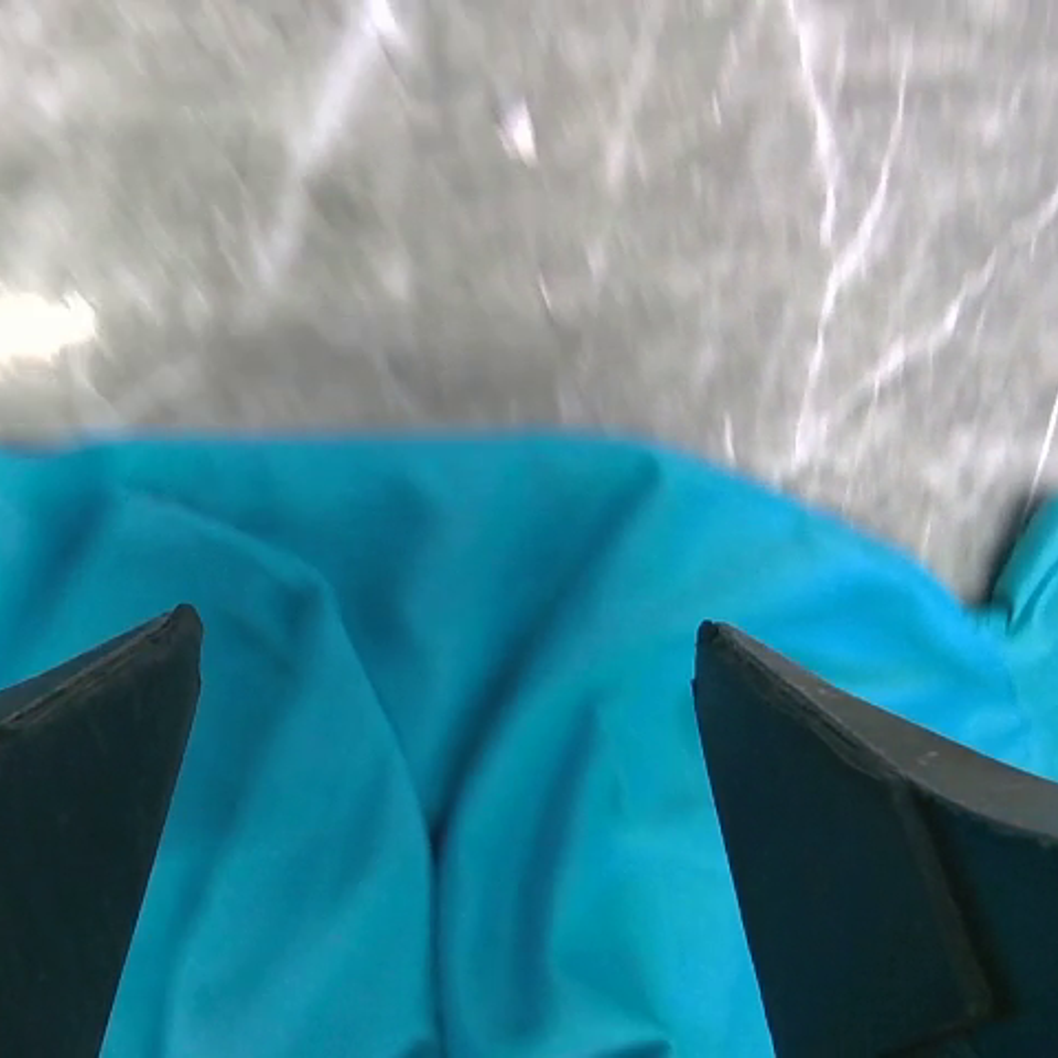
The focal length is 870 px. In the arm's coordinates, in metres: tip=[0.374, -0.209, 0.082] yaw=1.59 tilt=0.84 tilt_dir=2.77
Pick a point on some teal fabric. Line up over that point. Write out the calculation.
Teal fabric: pixel (446, 847)
Going straight down, the gripper lands at: (353, 576)
Gap right in the image ≈ 0.020 m
Gap up in the image ≈ -0.068 m
Image right, in the arm's axes = (cos(yaw), sin(yaw)) = (cos(1.59), sin(1.59)) = (-0.019, 1.000)
Image up, in the arm's axes = (-sin(yaw), cos(yaw)) = (-1.000, -0.019)
Move = gap right × image right + gap up × image up = 0.020 × (-0.019, 1.000) + (-0.068) × (-1.000, -0.019) = (0.068, 0.021) m
Goal = tip + move = (0.374, -0.209) + (0.068, 0.021) = (0.442, -0.188) m
Length of the move = √(0.068² + 0.021²) = 0.071 m
Lined up before the move (within 0.02 m)? 0.071 ≥ 0.02, so no
